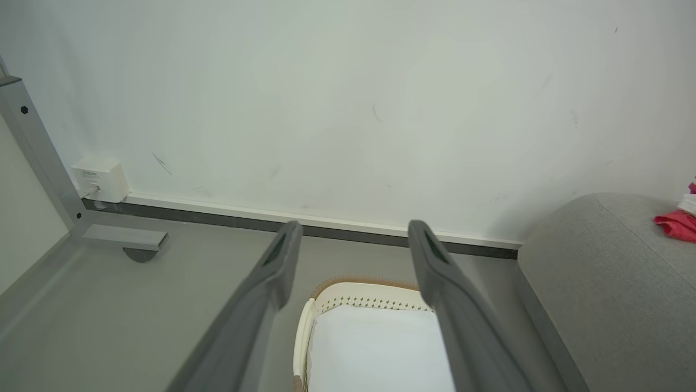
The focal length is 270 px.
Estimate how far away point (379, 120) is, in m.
0.569
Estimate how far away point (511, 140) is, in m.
0.597
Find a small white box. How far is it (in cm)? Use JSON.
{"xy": [98, 172], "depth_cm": 58.7}
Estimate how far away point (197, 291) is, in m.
0.579
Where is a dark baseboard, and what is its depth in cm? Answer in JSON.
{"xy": [136, 210], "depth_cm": 69.9}
